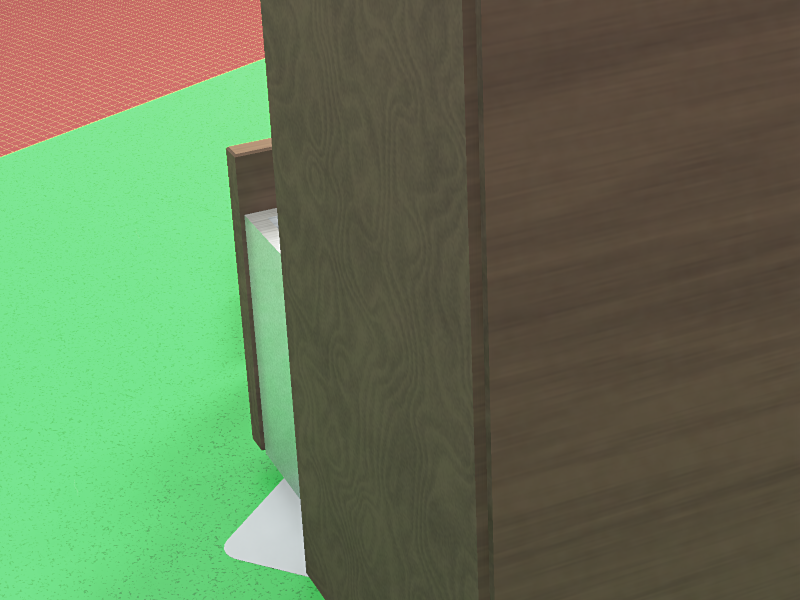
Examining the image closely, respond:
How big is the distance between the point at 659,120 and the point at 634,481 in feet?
0.42

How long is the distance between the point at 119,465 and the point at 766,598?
13.61 inches

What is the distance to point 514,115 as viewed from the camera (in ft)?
1.73

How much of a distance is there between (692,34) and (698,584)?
0.668 feet

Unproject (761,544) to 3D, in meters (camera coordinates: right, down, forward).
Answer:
(0.127, 0.086, 0.643)

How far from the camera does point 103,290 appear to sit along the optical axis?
104.2 cm

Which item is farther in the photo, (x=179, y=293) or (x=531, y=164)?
(x=179, y=293)

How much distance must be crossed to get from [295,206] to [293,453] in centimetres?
16.8

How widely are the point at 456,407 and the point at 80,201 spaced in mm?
621

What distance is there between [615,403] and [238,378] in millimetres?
388

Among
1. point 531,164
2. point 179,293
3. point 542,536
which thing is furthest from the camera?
point 179,293

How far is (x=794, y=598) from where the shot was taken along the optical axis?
66.2 cm

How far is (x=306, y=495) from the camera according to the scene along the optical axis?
0.76 meters

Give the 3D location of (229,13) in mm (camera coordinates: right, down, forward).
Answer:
(-331, -557, 3548)

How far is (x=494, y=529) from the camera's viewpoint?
588 millimetres

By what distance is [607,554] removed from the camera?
61.4 cm

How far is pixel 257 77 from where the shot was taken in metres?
1.34

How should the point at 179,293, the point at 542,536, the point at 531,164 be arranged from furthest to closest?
the point at 179,293 > the point at 542,536 > the point at 531,164

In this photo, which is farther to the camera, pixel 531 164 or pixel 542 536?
pixel 542 536

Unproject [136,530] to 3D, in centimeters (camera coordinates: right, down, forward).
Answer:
(-11.9, 10.4, 82.5)

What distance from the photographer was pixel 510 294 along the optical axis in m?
0.55

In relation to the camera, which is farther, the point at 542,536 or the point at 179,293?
the point at 179,293

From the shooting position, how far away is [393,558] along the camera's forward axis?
67.5cm
